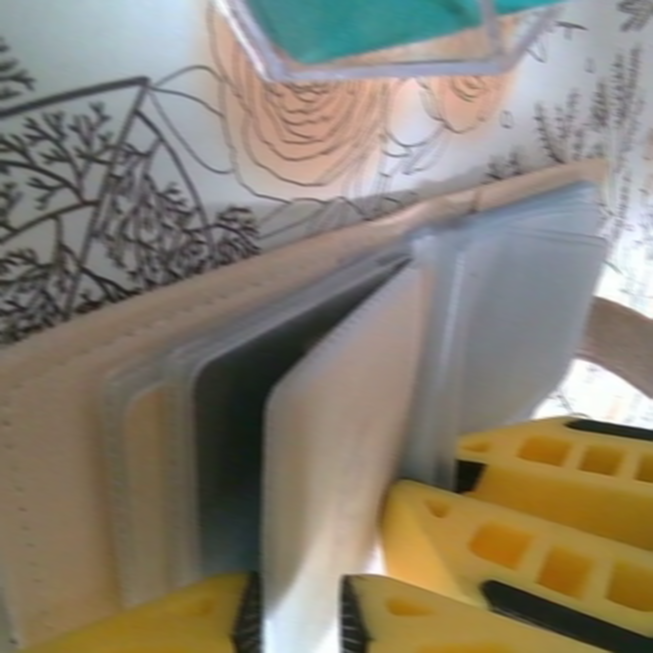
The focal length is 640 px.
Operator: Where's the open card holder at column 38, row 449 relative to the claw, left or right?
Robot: Left.
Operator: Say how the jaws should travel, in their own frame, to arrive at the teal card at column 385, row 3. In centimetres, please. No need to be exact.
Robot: 1 cm right / 8 cm up / 1 cm forward.
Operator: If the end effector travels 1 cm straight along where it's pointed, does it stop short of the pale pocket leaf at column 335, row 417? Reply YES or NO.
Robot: YES.
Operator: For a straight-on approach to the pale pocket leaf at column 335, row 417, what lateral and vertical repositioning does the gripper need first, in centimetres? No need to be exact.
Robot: 1 cm right / 2 cm up.
